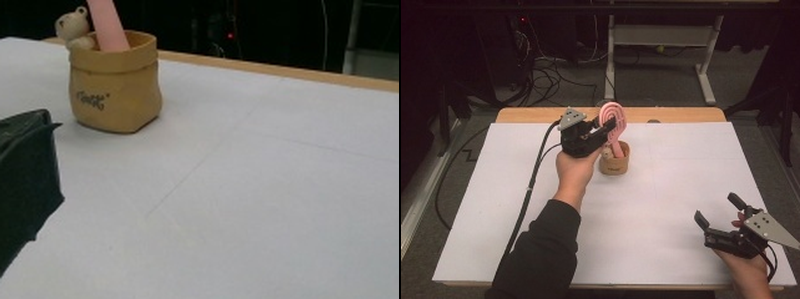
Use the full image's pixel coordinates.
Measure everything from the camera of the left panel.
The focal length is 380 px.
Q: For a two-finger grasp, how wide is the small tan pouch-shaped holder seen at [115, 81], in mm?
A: 79 mm
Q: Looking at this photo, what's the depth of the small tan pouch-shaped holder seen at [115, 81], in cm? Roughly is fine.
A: 32 cm
